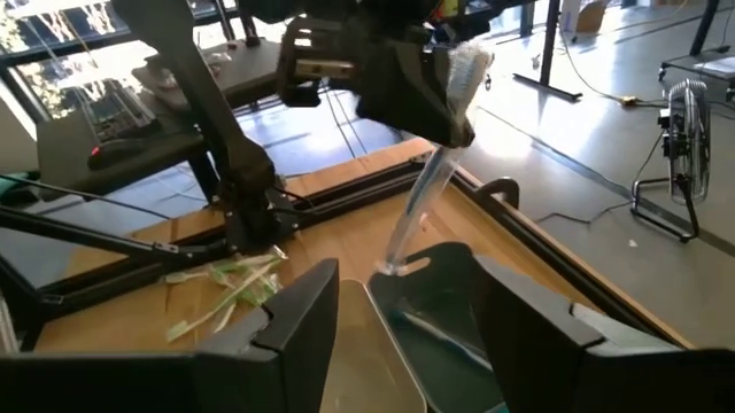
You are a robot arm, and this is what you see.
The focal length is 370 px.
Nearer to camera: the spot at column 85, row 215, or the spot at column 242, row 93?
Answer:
the spot at column 242, row 93
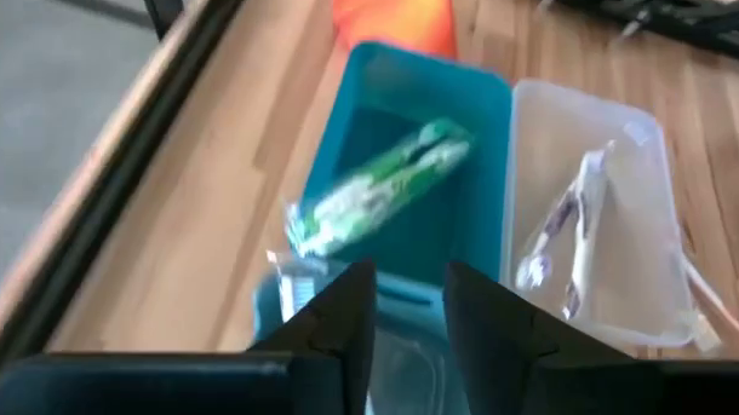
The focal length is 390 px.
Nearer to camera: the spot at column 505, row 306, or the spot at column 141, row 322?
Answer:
the spot at column 505, row 306
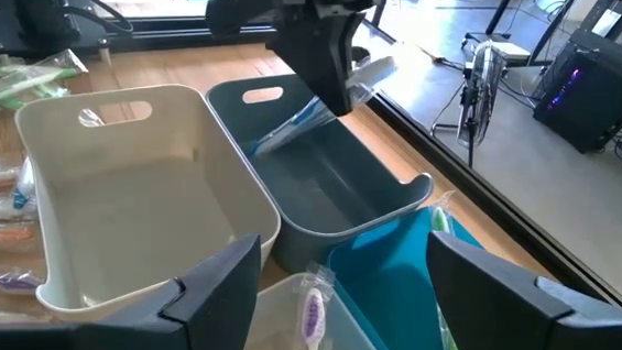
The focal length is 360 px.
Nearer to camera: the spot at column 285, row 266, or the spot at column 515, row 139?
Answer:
the spot at column 285, row 266
